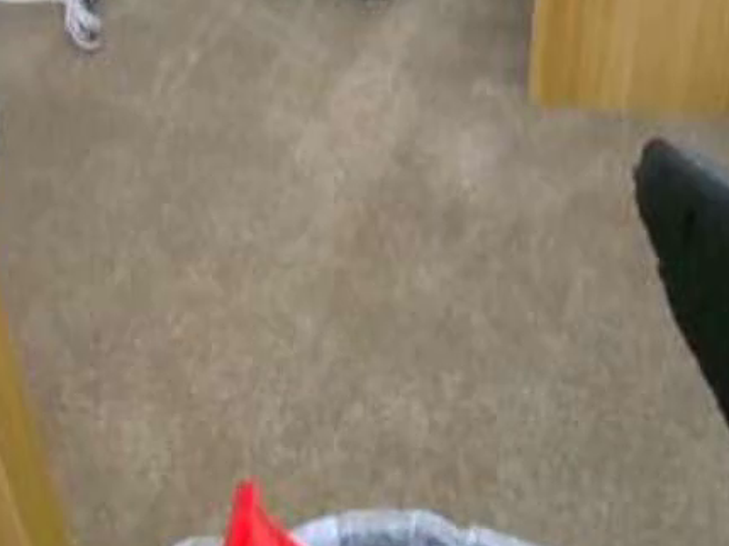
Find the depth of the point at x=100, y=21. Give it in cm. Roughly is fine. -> 114 centimeters
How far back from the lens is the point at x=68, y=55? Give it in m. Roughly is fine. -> 1.09 meters
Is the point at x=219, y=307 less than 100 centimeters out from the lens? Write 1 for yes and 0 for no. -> 1
